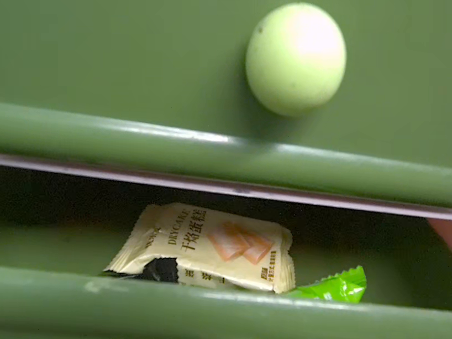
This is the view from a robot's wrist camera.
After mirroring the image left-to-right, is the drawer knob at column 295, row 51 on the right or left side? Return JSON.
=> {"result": "left"}
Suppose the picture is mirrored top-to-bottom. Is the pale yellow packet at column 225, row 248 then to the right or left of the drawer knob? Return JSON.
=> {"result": "left"}
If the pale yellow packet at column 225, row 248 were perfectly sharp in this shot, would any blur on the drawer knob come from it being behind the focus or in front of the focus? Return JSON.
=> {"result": "in front of the focus"}
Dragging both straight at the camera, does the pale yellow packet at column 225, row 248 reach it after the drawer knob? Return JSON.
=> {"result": "yes"}
